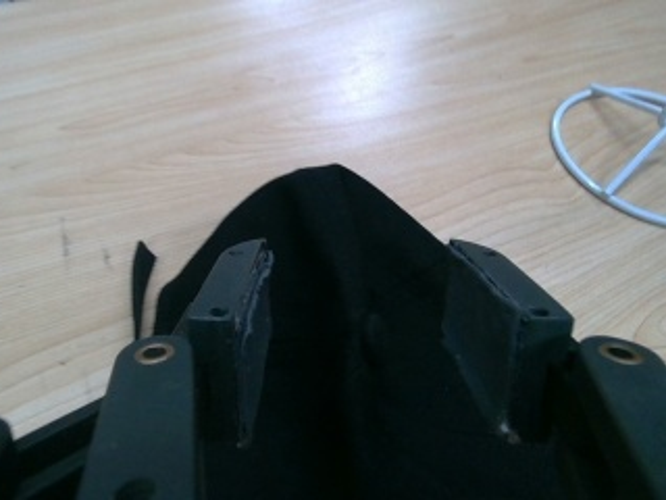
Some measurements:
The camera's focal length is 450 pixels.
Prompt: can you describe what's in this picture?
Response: a dark two-fingered gripper is over a piece of black cloth on a light wooden surface, with part of a pale, curved wire-like object at the right edge.

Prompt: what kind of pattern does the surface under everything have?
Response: light wood grain

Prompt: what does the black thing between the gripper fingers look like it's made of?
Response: fabric

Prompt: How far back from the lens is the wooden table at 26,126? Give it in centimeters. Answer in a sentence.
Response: It's 29.2 cm away.

